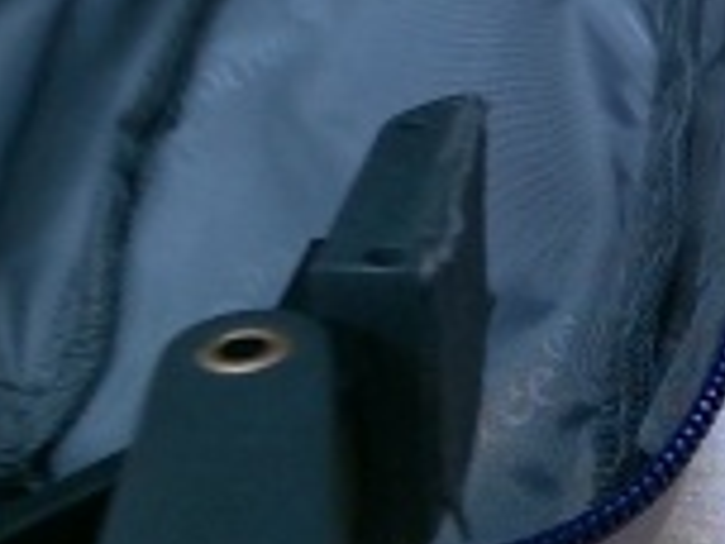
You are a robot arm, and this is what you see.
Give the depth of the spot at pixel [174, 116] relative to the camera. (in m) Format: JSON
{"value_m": 0.203}
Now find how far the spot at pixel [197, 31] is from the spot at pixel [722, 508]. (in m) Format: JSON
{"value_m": 0.133}
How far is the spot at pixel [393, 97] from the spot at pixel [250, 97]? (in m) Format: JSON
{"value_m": 0.027}
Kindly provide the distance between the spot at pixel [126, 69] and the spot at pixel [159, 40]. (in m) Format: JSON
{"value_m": 0.009}
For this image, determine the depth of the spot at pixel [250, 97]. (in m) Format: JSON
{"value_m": 0.200}
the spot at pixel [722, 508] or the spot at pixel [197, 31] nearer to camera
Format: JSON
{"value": "spot at pixel [722, 508]"}
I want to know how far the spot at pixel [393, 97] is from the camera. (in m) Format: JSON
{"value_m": 0.192}
